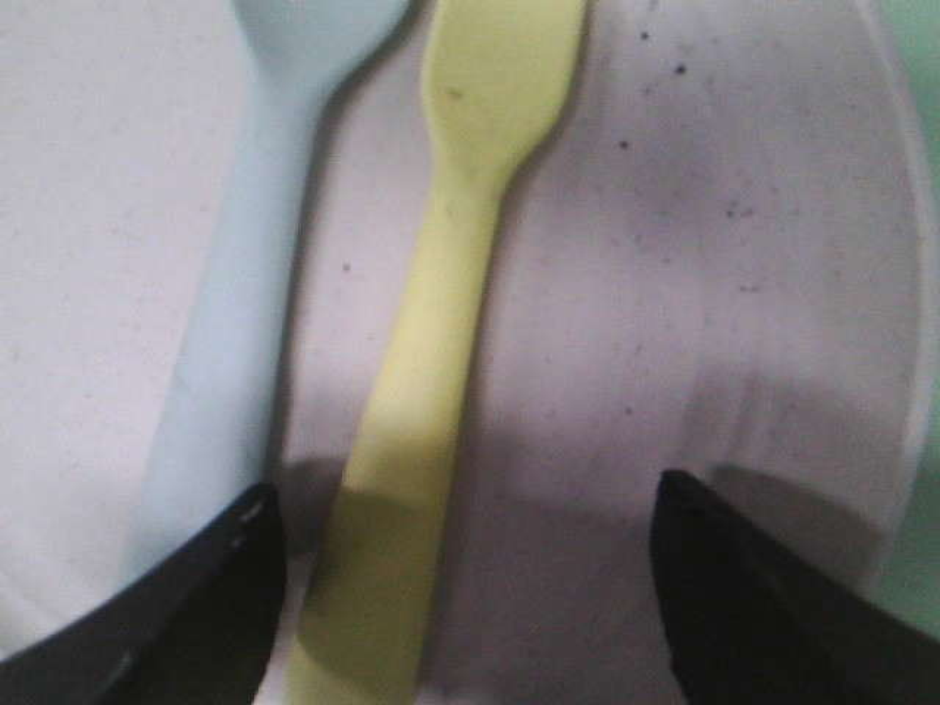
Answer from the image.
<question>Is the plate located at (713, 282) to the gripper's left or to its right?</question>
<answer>right</answer>
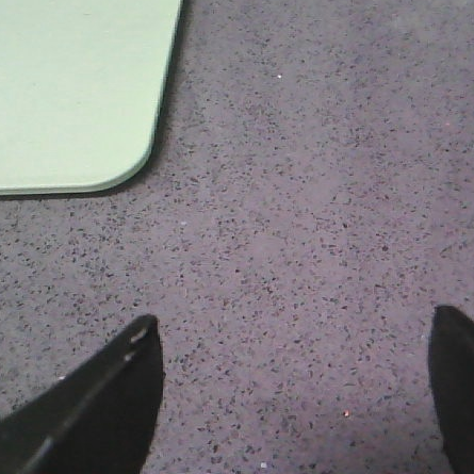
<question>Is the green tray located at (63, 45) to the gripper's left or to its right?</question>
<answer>left</answer>
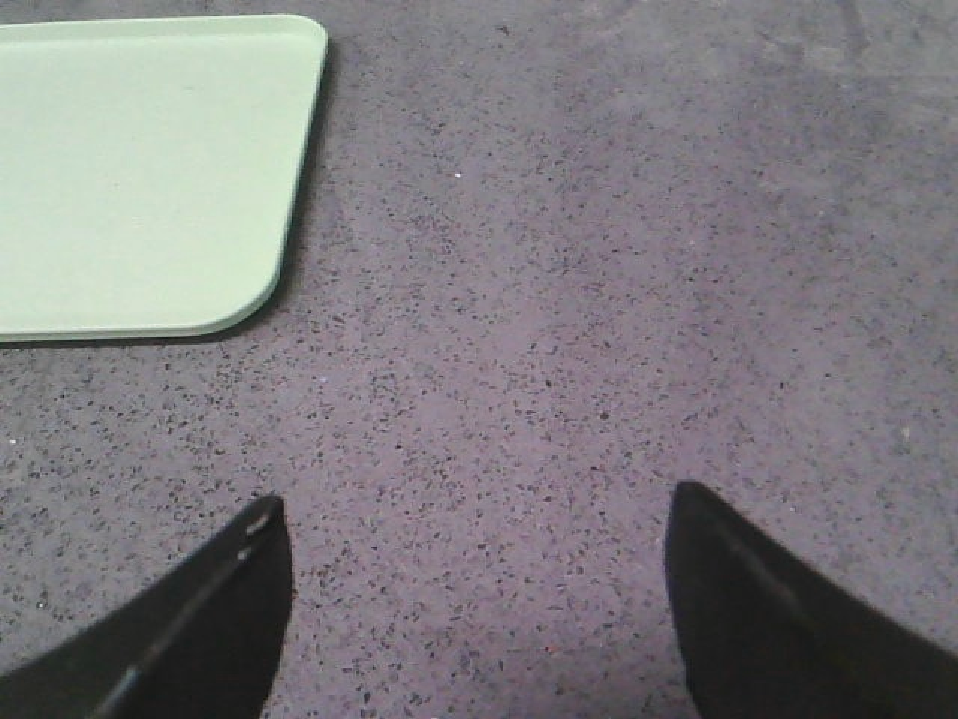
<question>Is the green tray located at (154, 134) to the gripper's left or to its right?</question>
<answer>left</answer>
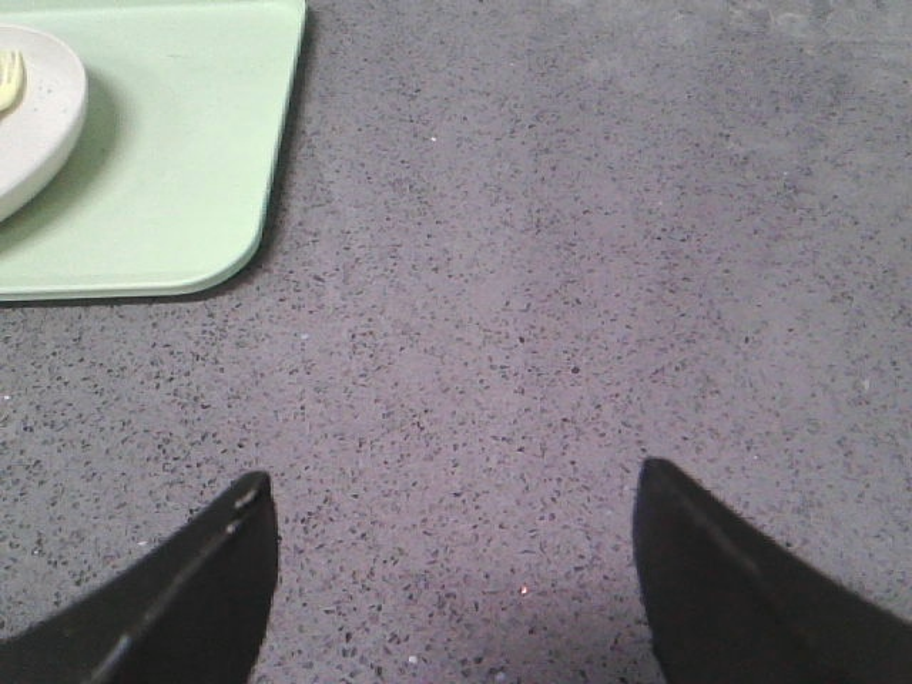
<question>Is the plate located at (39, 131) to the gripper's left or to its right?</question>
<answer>left</answer>
